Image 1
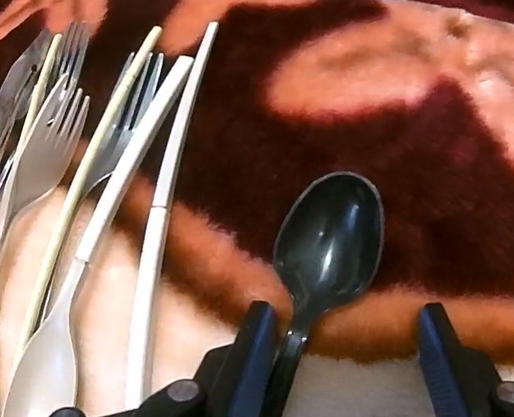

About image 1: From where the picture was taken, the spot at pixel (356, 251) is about 112 mm away.
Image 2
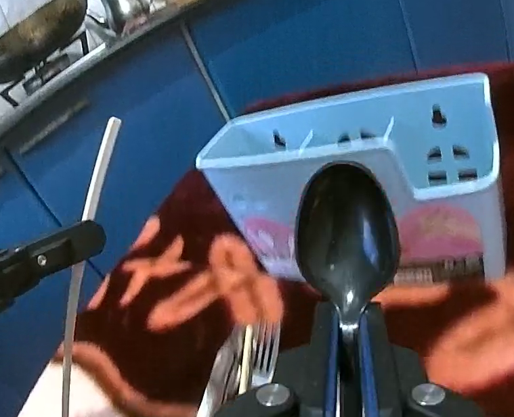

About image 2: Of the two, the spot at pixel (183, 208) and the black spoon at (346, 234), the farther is the spot at pixel (183, 208).
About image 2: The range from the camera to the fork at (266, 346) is 262 mm.
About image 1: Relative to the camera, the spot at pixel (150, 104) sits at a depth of 152 mm.
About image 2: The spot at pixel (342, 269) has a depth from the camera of 118 mm.
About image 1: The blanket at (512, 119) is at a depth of 131 mm.
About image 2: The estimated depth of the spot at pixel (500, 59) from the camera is 1013 mm.
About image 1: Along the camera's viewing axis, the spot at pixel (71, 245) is 144 mm out.
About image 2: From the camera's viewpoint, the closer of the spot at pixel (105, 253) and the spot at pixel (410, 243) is the spot at pixel (410, 243).
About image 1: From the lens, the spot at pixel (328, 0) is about 172 mm away.
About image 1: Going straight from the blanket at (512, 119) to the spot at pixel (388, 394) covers 108 mm.
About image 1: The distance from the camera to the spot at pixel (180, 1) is 189 mm.
